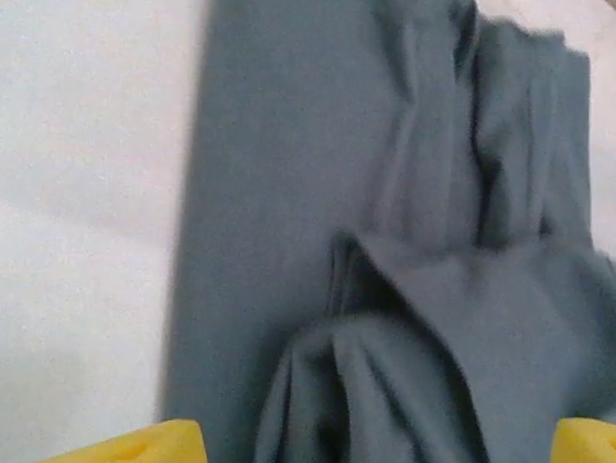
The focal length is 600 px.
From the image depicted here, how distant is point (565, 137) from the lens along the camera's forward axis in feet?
1.02

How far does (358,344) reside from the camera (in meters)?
0.19

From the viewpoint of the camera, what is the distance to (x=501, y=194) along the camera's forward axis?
10.55 inches

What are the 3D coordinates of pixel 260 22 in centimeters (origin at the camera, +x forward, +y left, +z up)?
(22.2, 1.7, 7.7)

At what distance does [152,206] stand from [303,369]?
0.07 metres

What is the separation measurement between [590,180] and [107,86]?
28.3 centimetres

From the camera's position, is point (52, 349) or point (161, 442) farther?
point (52, 349)

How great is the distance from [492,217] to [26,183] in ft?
0.62

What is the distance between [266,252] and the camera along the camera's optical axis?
0.705 ft

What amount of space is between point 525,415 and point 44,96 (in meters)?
0.18

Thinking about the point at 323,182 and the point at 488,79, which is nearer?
the point at 323,182

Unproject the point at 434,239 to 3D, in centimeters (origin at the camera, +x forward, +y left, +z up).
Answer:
(25.3, -5.4, -0.4)

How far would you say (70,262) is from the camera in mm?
179

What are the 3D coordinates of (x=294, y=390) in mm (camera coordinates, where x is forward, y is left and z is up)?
(185, 4, -49)

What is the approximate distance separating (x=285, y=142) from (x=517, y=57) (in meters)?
0.14

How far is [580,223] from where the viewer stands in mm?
312

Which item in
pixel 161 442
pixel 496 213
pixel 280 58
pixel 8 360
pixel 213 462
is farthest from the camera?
pixel 496 213

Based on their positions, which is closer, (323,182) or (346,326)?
(346,326)

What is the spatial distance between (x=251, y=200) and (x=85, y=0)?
0.08 m

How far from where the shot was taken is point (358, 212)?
23.7 centimetres

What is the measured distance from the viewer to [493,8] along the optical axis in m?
0.31

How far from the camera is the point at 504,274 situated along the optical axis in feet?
0.71

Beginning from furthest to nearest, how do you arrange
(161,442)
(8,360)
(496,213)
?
(496,213), (8,360), (161,442)
